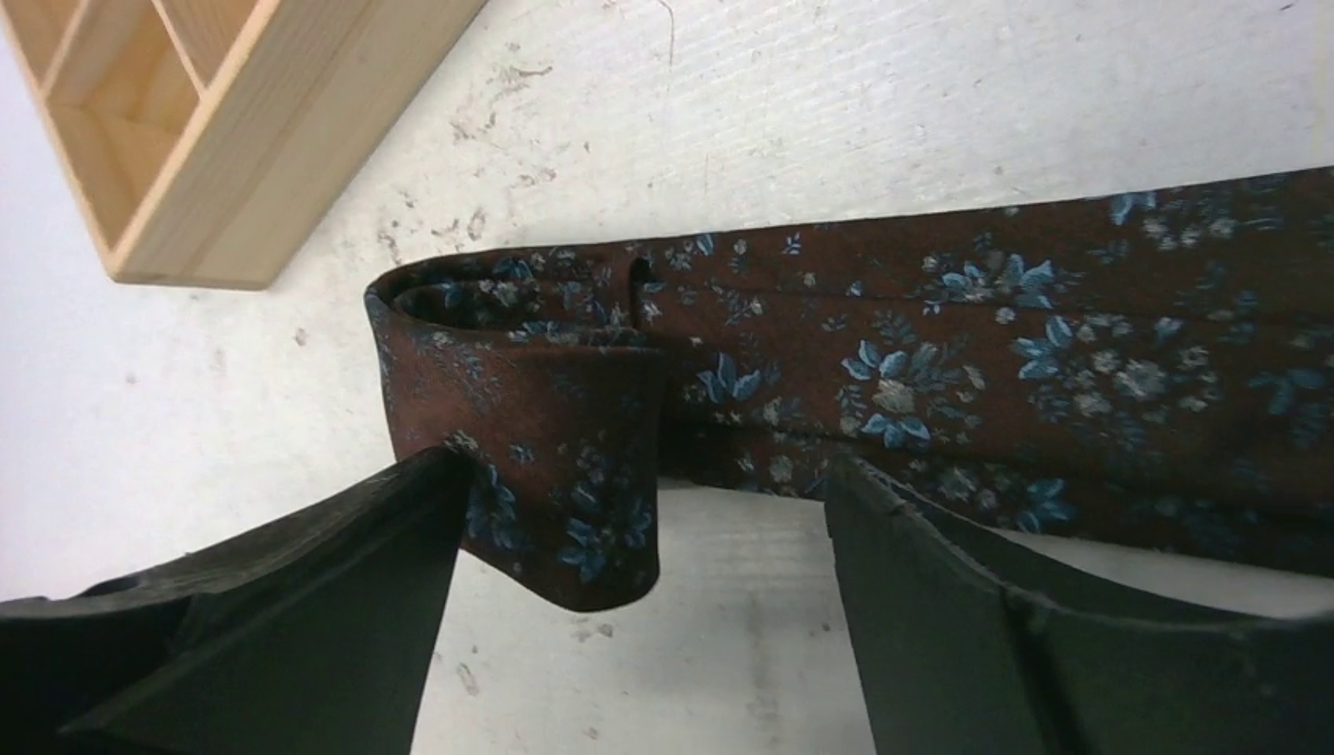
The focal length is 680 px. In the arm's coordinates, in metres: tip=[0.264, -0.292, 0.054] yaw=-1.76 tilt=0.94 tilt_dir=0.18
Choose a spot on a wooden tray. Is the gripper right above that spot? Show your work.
Wooden tray: pixel (224, 103)
Going straight down, the gripper lands at: (639, 463)
Offset right in the image ~ -0.128 m
Offset up in the image ~ 0.096 m
Image right, in the arm's axes = (cos(yaw), sin(yaw)) = (cos(-1.76), sin(-1.76)) = (-0.188, -0.982)
Image up, in the arm's axes = (-sin(yaw), cos(yaw)) = (0.982, -0.188)
Move = offset right * image right + offset up * image up = -0.128 * (-0.188, -0.982) + 0.096 * (0.982, -0.188) = (0.118, 0.108) m
Target = tip + move = (0.264, -0.292) + (0.118, 0.108) = (0.382, -0.184) m
Distance to move = sqrt(0.118**2 + 0.108**2) = 0.160 m
Lined up (within 0.02 m)? 0.160 >= 0.02, so no
